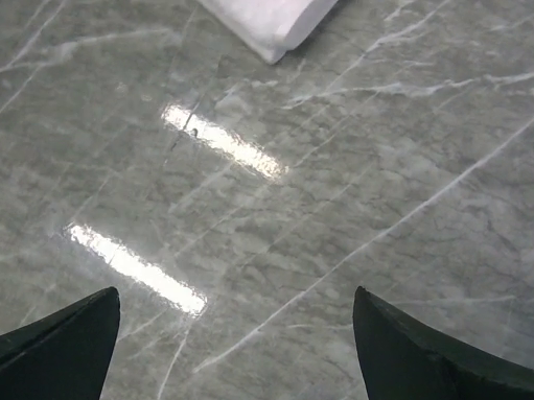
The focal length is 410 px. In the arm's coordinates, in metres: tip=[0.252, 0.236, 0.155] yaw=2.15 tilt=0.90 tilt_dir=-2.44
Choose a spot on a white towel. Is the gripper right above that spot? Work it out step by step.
White towel: at (274, 26)
Spot straight below the gripper: (275, 277)
Gap right in the picture ≈ 0.003 m
Gap up in the picture ≈ 0.163 m
Picture right, in the arm's axes = (cos(yaw), sin(yaw)) = (cos(2.15), sin(2.15)) = (-0.547, 0.837)
Picture up, in the arm's axes = (-sin(yaw), cos(yaw)) = (-0.837, -0.547)
Move = gap right * picture right + gap up * picture up = 0.003 * (-0.547, 0.837) + 0.163 * (-0.837, -0.547) = (-0.138, -0.087) m
Target = tip + move = (0.252, 0.236) + (-0.138, -0.087) = (0.114, 0.149) m
Length of the move = sqrt((-0.138)^2 + (-0.087)^2) = 0.163 m
Lined up (within 0.02 m)? 0.163 >= 0.02, so no
